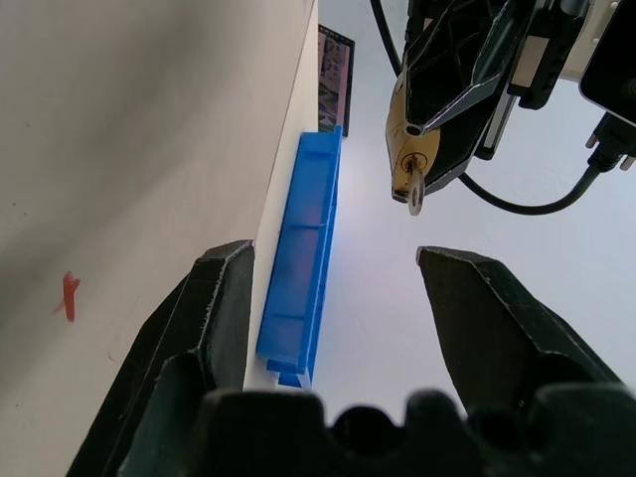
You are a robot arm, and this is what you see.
* **the padlock at pixel 409,149 camera depth:** 4 inches.
* **depth gap the spot at pixel 278,350 vs the spot at pixel 143,97:** 11 inches.
* **measured depth of the spot at pixel 125,64:** 5 inches.
* **the spot at pixel 281,354 distance from viewpoint:** 16 inches.
* **camera depth of the spot at pixel 33,237:** 4 inches.
* **farthest of the spot at pixel 426,124 and the spot at pixel 322,175:** The spot at pixel 322,175.
